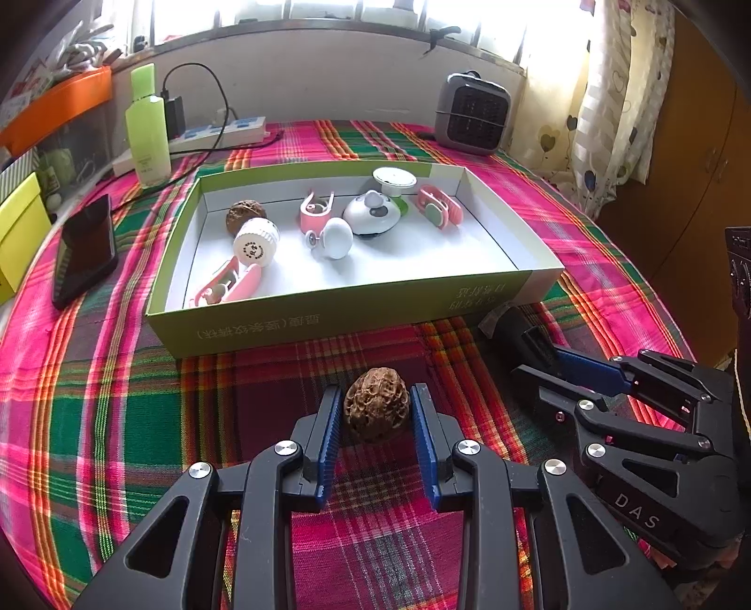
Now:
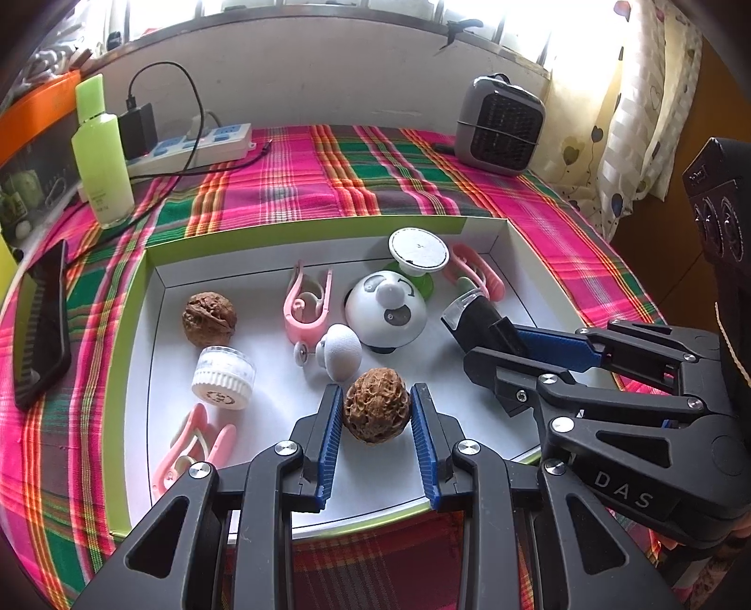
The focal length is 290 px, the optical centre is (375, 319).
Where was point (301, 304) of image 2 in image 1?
[312, 206]
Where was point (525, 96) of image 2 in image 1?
[492, 87]
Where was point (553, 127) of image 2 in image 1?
[529, 118]
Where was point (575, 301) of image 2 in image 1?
[532, 232]
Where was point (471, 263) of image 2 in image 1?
[438, 197]
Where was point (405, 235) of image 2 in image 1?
[384, 169]
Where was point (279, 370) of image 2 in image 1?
[294, 248]
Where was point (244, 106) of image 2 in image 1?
[258, 105]
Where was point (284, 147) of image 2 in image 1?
[294, 135]
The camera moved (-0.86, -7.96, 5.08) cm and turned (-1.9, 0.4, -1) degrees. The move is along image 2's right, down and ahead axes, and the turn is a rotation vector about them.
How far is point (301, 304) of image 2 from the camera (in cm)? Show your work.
Same point in image 1: (312, 206)
Lens distortion: too large to triangulate
Depth ≈ 13.8 cm
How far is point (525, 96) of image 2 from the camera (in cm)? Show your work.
Same point in image 1: (492, 87)
Lens distortion: too large to triangulate
Depth ≈ 24.8 cm
